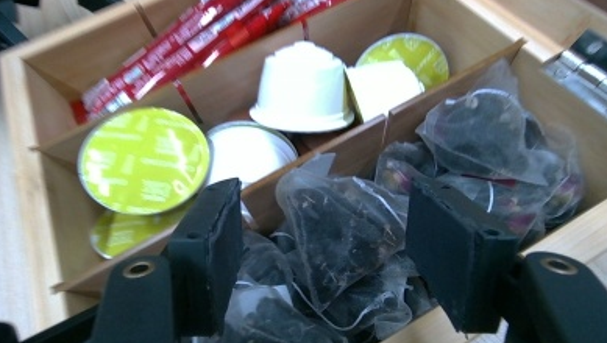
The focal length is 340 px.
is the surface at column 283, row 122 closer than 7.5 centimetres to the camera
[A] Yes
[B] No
B
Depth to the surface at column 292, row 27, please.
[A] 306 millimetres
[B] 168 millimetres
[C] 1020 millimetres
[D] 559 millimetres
B
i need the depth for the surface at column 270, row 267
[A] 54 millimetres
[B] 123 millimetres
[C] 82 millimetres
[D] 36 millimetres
B
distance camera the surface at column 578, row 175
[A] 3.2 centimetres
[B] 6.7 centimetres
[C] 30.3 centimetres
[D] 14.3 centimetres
D
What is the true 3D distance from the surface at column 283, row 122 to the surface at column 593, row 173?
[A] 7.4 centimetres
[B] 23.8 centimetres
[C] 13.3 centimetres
C
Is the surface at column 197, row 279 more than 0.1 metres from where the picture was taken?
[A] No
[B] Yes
A
